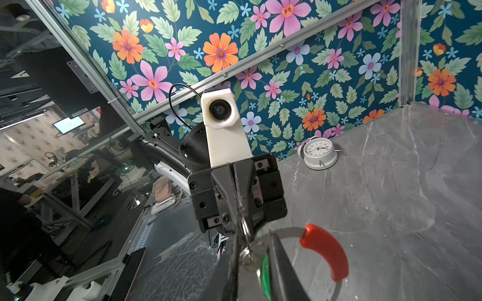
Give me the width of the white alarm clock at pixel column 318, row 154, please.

11.2 centimeters wide.

